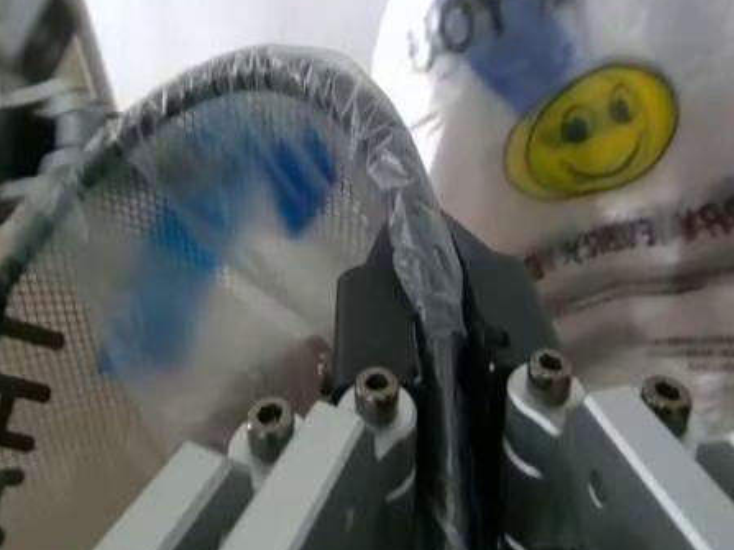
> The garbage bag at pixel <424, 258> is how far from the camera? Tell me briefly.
I'd say 110 mm.
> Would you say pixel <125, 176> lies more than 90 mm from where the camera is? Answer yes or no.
yes
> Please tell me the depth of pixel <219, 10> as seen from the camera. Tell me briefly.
It's about 634 mm away.
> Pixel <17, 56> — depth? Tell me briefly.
Roughly 265 mm.
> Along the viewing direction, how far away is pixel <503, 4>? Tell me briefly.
358 mm from the camera.
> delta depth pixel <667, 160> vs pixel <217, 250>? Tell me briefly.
The gap is 122 mm.
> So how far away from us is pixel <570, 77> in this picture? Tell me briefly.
I'd say 359 mm.
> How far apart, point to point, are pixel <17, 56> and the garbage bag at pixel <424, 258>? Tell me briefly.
roughly 259 mm
